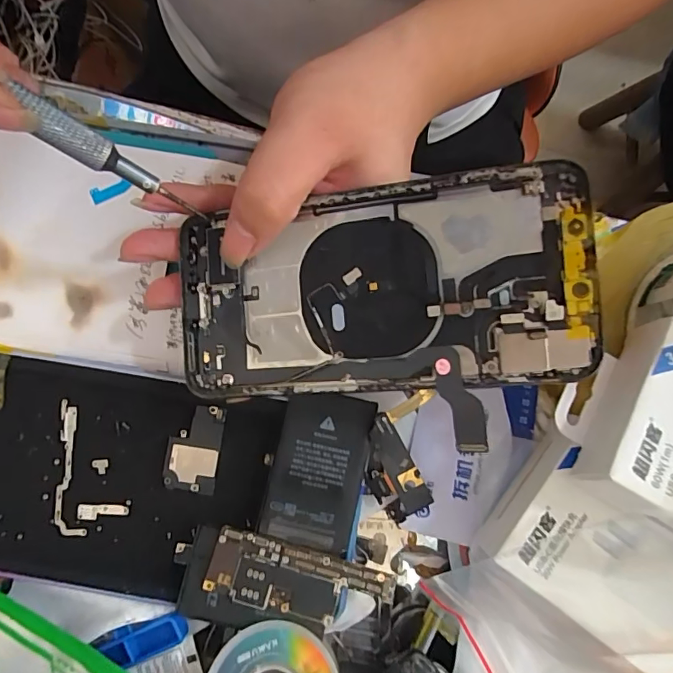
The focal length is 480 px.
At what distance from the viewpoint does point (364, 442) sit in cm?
21.4

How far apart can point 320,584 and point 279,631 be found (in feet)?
0.079

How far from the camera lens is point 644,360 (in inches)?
6.88

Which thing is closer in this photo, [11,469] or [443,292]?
[443,292]

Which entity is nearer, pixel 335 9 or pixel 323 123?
pixel 323 123

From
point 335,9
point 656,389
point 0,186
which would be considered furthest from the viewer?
point 335,9

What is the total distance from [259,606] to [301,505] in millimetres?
43

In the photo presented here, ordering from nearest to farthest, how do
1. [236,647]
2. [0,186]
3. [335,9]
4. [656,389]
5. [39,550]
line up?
1. [656,389]
2. [236,647]
3. [39,550]
4. [0,186]
5. [335,9]

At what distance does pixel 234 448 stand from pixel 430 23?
8.05 inches

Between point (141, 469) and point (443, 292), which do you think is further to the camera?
point (141, 469)

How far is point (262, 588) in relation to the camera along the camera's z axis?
0.200m

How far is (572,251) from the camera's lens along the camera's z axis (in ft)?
0.540

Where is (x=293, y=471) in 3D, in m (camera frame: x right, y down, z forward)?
(-0.019, 0.060, 0.212)

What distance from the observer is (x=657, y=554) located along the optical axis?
0.181 meters

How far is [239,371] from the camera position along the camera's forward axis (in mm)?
196

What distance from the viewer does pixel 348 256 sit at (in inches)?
7.34

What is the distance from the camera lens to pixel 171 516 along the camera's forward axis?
220 millimetres

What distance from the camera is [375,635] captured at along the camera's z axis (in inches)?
8.91

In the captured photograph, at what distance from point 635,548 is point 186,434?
0.632 ft

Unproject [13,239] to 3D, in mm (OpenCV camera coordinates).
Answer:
(-162, -49, 239)

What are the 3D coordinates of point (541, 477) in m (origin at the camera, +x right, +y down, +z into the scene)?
(0.083, 0.057, 0.193)

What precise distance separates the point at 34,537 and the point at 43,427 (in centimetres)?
5.0

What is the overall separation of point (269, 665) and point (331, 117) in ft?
0.704
